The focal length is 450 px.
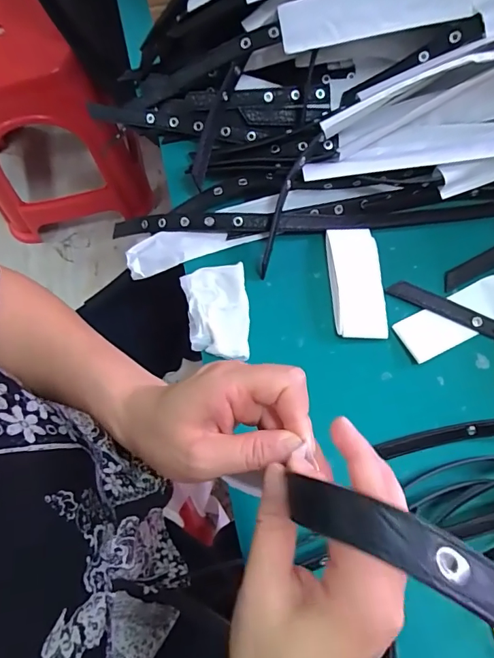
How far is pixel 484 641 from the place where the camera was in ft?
1.27

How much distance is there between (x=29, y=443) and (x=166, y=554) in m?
0.36

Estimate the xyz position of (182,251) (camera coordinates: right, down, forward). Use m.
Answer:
(-0.070, -0.084, 0.486)

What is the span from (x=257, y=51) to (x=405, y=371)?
36.8 centimetres

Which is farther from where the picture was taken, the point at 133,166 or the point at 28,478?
the point at 133,166

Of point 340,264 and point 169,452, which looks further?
point 340,264

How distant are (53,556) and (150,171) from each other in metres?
1.36

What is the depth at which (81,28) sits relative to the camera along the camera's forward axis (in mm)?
937

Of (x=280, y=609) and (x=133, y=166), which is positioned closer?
(x=280, y=609)

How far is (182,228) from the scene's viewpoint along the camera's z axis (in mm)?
490

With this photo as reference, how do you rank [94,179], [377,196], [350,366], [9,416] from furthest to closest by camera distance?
[94,179], [377,196], [350,366], [9,416]

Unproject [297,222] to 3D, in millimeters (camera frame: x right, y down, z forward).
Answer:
(55, -117, 490)

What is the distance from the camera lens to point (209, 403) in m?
0.23

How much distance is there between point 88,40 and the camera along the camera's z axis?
95.8 cm

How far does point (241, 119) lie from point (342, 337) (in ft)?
0.89

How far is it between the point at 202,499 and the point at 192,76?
0.91m

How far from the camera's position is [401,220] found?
50.1 centimetres

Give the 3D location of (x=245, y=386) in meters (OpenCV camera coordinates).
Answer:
(-0.001, 0.029, 0.230)

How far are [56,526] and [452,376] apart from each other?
0.38 metres

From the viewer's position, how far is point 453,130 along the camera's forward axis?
0.50 metres

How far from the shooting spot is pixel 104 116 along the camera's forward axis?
1.802ft

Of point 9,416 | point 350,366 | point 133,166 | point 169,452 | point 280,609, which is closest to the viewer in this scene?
point 280,609

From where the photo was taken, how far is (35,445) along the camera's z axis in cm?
26.8
